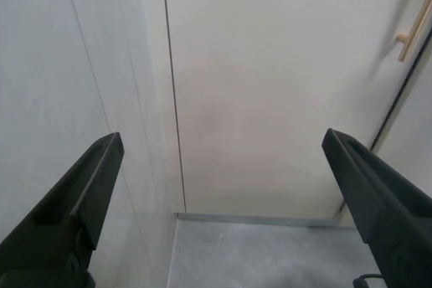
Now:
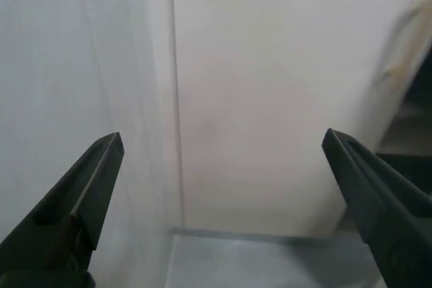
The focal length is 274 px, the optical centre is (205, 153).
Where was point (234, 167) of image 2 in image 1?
[235, 151]
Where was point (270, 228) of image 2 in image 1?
[274, 211]
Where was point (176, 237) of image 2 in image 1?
[178, 222]
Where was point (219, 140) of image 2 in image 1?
[219, 123]
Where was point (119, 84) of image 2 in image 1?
[110, 66]
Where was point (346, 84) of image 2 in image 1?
[350, 59]
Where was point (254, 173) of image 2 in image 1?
[256, 156]
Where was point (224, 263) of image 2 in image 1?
[229, 248]
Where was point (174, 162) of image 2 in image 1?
[173, 148]
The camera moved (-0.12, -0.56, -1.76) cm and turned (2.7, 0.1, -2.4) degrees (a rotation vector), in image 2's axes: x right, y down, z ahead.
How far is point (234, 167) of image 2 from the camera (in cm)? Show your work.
Match in image 1: (235, 151)
Lens distortion: small
Without the rotation = (235, 151) rotated by (-2.7, -0.1, 2.4) degrees = (234, 165)
Shift in y = 165 − 167 = -2 px, too small to triangulate
Depth ≈ 64.3 cm
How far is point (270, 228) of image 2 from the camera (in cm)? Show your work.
Match in image 1: (274, 211)
Lens distortion: small
Without the rotation = (274, 211) rotated by (-2.7, -0.1, 2.4) degrees = (271, 227)
Shift in x = 271 − 270 = 1 px, too small to triangulate
Depth ≈ 79.8 cm
